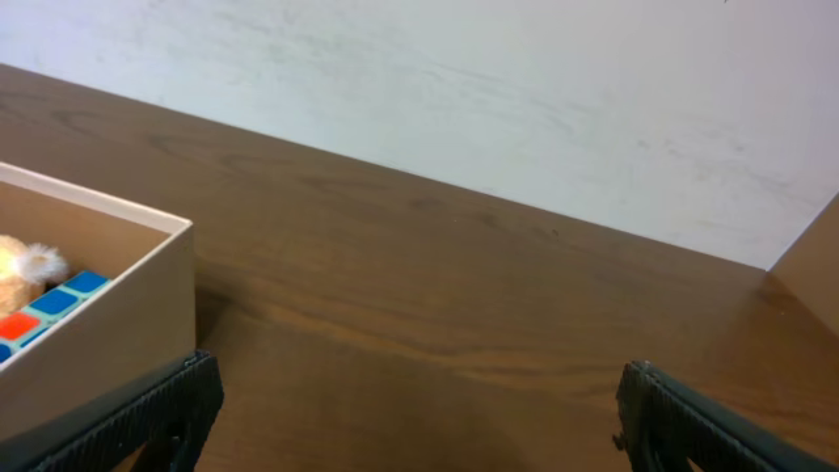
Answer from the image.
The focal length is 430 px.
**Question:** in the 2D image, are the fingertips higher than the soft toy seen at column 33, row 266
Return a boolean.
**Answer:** false

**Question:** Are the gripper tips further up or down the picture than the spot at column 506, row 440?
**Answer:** up

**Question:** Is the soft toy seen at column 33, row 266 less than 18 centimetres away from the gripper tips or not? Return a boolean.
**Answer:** false

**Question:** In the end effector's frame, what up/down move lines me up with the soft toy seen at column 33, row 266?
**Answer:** down by 4.0 centimetres

